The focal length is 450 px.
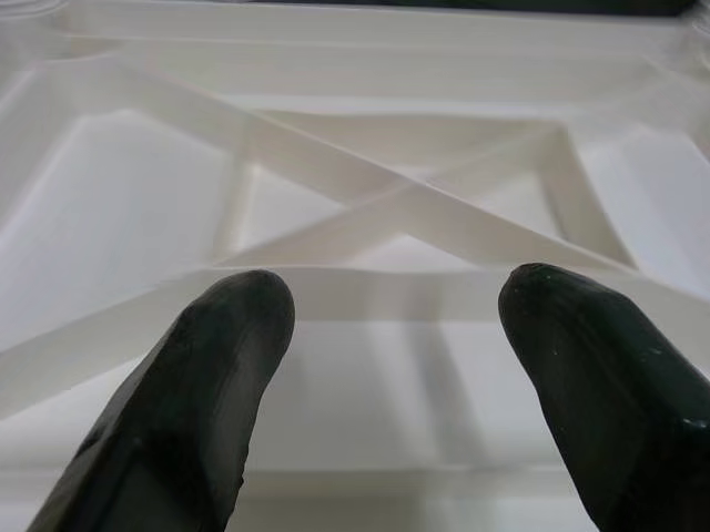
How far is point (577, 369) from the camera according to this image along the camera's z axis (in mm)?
70

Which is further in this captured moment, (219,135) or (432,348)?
(219,135)

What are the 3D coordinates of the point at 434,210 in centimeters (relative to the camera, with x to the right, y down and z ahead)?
(3.0, -2.0, 17.9)

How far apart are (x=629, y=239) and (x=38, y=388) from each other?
20.7 cm

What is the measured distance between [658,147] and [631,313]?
0.188 m

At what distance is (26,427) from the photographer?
0.408 ft

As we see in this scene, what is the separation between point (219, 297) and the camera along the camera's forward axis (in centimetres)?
7.9

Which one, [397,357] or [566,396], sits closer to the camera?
[566,396]

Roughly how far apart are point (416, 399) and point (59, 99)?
0.208 metres

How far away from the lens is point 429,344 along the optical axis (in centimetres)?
14.9

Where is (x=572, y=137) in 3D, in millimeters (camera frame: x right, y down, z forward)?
(100, -58, 209)

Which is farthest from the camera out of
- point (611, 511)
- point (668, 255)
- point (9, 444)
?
point (668, 255)

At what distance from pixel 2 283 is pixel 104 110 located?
10.1cm

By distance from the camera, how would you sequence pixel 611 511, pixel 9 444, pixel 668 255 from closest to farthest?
pixel 611 511, pixel 9 444, pixel 668 255

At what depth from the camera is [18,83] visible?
200mm

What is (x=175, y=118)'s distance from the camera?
0.691ft

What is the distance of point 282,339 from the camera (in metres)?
0.095

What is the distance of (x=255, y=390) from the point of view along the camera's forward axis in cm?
8.0

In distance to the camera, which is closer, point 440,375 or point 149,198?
point 440,375

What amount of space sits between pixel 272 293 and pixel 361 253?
8.3 centimetres

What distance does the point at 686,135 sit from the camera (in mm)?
219

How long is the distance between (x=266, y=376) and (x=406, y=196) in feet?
0.361

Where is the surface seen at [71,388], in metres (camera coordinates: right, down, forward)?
(-0.084, 0.037, 0.130)
